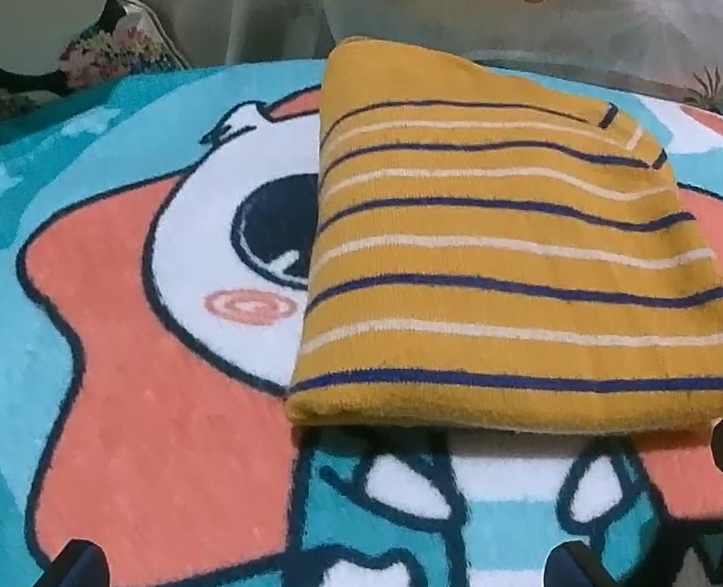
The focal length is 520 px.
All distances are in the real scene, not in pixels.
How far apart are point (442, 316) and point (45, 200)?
30.7 centimetres

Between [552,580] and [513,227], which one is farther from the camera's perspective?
[513,227]

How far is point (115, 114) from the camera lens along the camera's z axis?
391 millimetres

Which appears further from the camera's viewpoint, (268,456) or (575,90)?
(575,90)

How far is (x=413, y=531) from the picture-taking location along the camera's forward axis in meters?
0.190

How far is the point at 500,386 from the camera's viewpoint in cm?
18.3

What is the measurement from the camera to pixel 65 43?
1.165ft

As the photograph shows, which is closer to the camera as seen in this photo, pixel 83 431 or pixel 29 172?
pixel 83 431

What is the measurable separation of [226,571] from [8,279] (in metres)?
0.243

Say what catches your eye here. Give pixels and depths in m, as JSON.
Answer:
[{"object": "yellow striped garment", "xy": [511, 274], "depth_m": 0.205}, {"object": "cartoon star blanket", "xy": [132, 367], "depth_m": 0.239}]

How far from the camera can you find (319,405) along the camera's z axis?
183mm

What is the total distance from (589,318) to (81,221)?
30.7cm

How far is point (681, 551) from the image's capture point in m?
0.177

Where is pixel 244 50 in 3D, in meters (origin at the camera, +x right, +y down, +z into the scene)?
(-0.109, -0.246, 0.466)

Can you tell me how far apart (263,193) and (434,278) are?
0.490 feet

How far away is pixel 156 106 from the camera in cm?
39.2

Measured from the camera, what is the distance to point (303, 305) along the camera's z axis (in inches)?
10.25

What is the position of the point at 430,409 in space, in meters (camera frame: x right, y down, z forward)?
(0.025, 0.041, 0.181)
